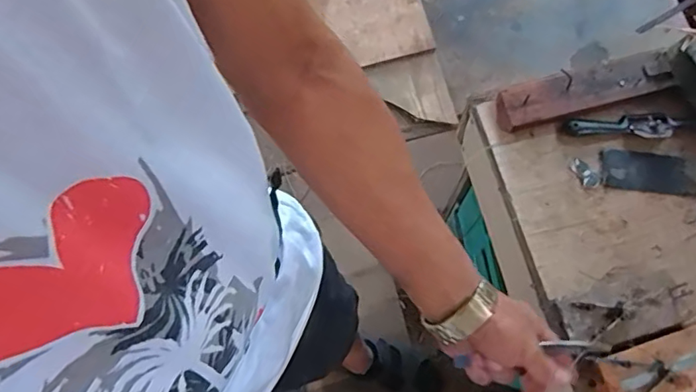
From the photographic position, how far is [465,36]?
1.489 metres

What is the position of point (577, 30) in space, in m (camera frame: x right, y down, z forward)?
(0.673, -0.483, 1.482)

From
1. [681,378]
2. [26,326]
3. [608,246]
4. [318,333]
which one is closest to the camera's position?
[26,326]

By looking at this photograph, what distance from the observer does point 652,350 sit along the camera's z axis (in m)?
0.476

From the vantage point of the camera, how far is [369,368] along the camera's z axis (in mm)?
1195

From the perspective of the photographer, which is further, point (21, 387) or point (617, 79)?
point (617, 79)

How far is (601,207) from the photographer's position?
1.850ft

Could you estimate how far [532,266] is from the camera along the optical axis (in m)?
0.553

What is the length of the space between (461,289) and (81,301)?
11.50 inches

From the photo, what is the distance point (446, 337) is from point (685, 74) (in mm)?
430

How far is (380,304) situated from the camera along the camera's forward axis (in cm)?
132.5

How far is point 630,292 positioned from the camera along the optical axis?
0.505 meters

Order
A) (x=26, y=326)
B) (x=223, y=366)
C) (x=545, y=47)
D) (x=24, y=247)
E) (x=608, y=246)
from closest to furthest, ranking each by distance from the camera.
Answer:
(x=24, y=247)
(x=26, y=326)
(x=223, y=366)
(x=608, y=246)
(x=545, y=47)

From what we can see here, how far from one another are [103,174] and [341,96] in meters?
0.190

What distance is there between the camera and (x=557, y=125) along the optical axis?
60.1 cm

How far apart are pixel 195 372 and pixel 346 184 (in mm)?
160

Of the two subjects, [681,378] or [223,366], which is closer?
[223,366]

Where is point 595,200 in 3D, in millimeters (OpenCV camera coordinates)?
(280, 5, 568)

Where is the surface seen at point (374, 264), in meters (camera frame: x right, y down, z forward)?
(0.073, 0.173, 1.350)

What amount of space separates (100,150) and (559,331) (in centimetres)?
45.6

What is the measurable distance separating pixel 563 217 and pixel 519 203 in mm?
51

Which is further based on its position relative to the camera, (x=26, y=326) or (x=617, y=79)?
(x=617, y=79)

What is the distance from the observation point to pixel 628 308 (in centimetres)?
49.6
